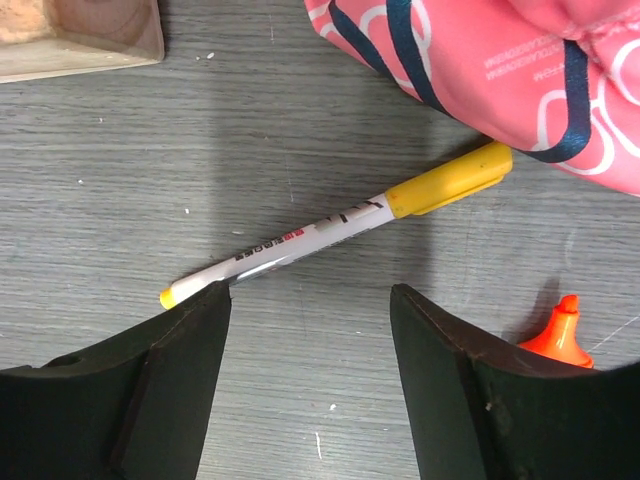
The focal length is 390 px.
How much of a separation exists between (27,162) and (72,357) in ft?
0.39

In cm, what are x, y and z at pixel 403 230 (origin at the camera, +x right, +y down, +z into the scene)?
(3.3, -0.5, 14.7)

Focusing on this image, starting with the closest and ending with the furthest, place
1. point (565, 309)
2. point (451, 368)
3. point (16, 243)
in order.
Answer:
point (451, 368)
point (565, 309)
point (16, 243)

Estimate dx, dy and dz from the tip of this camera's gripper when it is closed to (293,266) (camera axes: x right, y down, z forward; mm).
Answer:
(-6, -9, 8)

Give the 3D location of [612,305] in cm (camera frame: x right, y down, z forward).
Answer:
(11.2, 2.3, 14.6)

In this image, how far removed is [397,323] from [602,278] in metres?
0.08

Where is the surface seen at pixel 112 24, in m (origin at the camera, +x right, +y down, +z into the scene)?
(-0.055, -0.060, 0.106)

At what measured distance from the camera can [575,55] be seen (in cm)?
9.5

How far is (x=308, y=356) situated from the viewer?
17.1 centimetres

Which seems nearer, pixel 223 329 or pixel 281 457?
pixel 223 329

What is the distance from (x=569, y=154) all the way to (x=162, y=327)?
11.3 cm

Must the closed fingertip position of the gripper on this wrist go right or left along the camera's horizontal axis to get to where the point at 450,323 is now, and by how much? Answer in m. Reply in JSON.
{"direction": "right", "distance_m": 0.037}

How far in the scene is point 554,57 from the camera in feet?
0.31

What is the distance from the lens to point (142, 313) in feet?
0.57

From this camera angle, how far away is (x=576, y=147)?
99 millimetres

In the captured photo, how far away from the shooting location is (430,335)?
0.325 feet

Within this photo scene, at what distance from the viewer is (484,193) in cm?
13.8

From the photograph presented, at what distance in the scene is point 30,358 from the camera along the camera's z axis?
0.19 metres

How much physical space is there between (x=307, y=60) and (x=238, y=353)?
0.403ft

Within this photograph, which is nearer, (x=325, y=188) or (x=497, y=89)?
(x=497, y=89)

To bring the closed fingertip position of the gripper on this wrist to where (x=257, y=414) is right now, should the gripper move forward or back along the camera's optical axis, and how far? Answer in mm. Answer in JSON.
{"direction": "forward", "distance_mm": 36}

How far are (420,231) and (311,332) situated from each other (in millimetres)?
62

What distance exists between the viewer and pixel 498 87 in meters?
0.10

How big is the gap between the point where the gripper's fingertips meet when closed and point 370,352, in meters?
0.04

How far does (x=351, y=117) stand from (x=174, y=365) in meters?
0.10

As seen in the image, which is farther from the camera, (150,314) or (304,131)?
(150,314)

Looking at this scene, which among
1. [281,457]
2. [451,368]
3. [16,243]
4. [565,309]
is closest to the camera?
[451,368]
